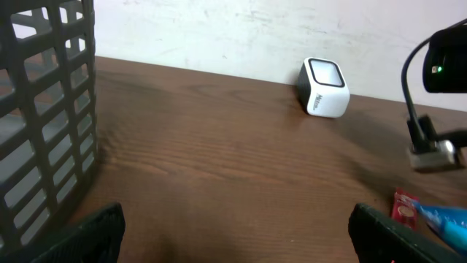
**How big is the sideways gap from the hand to the red packet, and which way? Reply in plain English.**
The lateral offset of the red packet from the gripper fingertips is 23.0cm right.

**How far ahead along the tool axis is the red packet from the TCP? Reply in plain English.**
Along the tool axis, the red packet sits beyond the tool tip by 16.9cm.

